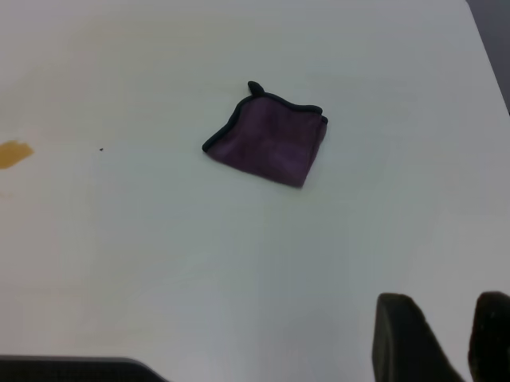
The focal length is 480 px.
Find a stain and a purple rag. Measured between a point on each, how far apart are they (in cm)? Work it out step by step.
Stain: at (14, 151), depth ≈ 57.8 cm
Purple rag: at (272, 137), depth ≈ 58.7 cm
Difference in the image plane ≈ 30.5 cm
Depth difference = 58.7 − 57.8 = 0.9 cm
Straight-line distance = √(difference in the image plane² + depth difference²) = √(30.5² + 0.9²) = 30.5 cm
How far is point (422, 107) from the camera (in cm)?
64.1
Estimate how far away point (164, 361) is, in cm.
45.6
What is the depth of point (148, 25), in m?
0.706
